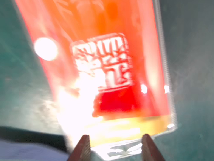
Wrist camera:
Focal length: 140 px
I want to know how far the red book located at 103,24 is from the camera.
a. 8.9 centimeters
b. 0.9 centimeters
c. 4.2 centimeters
d. 2.0 centimeters
-> a.
Could you tell me the side and height adjustment to line the gripper up with the red book located at 103,24?
a. 0.4 centimeters to the left; 6.8 centimeters down
b. 0.4 centimeters to the left; 6.8 centimeters up
-> b.
